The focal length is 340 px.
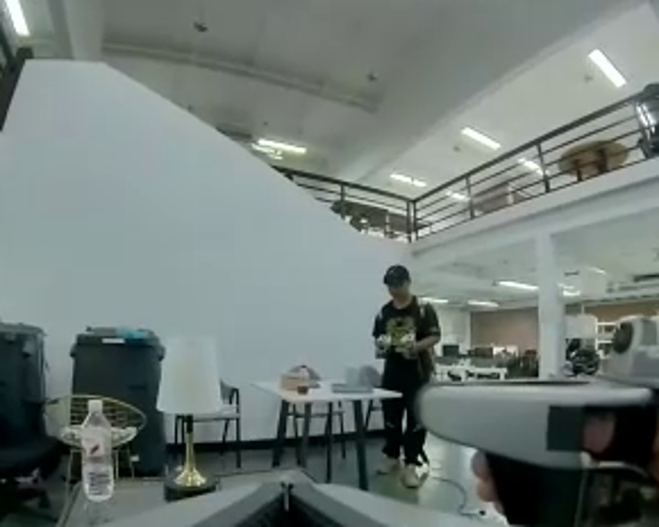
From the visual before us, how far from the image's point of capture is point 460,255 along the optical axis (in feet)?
16.69

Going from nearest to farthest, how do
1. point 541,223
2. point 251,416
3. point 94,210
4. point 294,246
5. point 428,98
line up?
point 94,210 < point 251,416 < point 294,246 < point 541,223 < point 428,98

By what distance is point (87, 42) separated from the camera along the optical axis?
13.232 feet

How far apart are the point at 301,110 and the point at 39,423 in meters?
7.18

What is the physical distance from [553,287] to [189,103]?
710.0 cm

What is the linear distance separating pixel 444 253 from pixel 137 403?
474.3 centimetres

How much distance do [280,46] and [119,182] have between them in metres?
4.32

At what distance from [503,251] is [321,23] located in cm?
442.4

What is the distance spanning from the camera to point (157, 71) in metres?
5.69

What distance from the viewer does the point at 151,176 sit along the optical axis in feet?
9.16

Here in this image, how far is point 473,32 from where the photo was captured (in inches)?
190.29

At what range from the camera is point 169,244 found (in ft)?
9.01

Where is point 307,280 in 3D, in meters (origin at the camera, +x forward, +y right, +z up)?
(3.430, -0.212, -0.167)

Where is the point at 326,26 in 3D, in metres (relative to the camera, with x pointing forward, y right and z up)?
(5.153, 0.045, 3.835)

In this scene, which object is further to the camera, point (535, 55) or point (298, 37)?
point (298, 37)

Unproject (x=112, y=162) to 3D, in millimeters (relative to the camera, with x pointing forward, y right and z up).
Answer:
(2634, -1848, 950)

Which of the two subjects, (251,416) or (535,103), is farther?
(535,103)

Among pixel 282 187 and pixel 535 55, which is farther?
pixel 535 55

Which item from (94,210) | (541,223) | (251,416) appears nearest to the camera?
(94,210)

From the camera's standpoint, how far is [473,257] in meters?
5.34

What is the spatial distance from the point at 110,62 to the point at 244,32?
255.8cm

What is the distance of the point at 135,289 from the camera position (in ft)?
8.23

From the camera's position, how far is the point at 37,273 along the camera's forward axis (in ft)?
6.97
